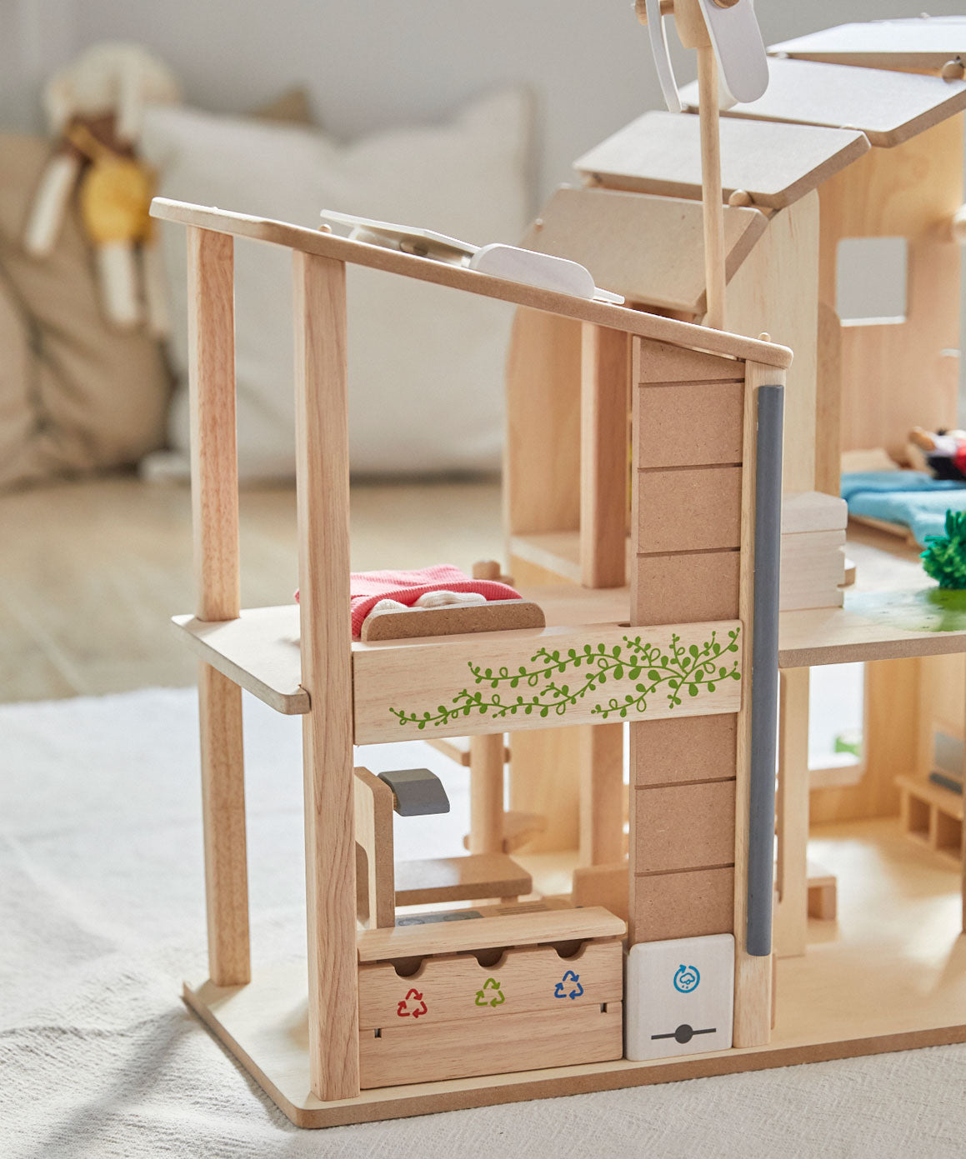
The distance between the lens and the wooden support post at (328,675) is 4.0 ft.
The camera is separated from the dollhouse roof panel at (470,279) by 3.9 ft.
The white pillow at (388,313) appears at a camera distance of 8.8 ft.
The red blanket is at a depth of 4.3 ft.
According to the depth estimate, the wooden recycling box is 4.2 ft from the camera.
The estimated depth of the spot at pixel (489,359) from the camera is 9.1 ft.
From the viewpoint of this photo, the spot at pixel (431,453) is 9.2 ft away.
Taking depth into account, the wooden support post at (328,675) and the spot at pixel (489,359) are 5.2 ft apart.
